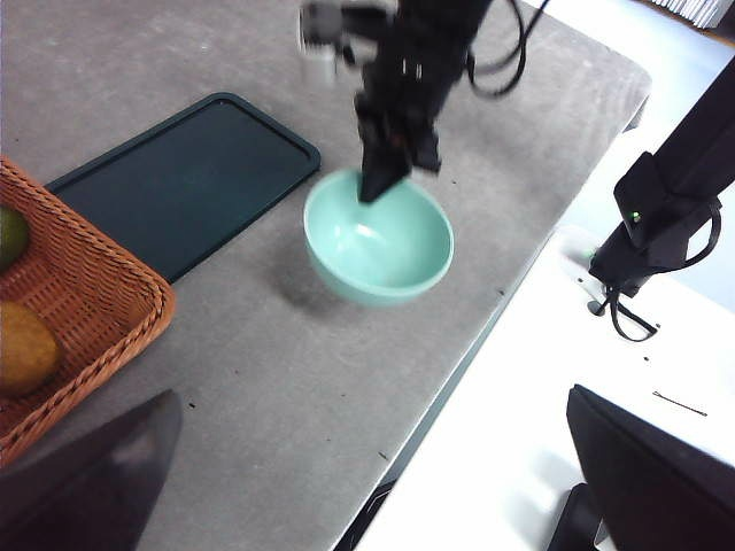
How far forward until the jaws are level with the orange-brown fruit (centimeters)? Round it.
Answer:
about 22 cm
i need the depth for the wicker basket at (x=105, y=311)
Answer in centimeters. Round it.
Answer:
about 44 cm
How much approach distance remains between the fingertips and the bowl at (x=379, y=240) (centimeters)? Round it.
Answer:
about 38 cm
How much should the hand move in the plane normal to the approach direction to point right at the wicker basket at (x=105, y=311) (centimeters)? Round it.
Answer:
left by 23 cm, down by 11 cm
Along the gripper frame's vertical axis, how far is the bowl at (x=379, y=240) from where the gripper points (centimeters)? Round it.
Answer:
down by 7 cm
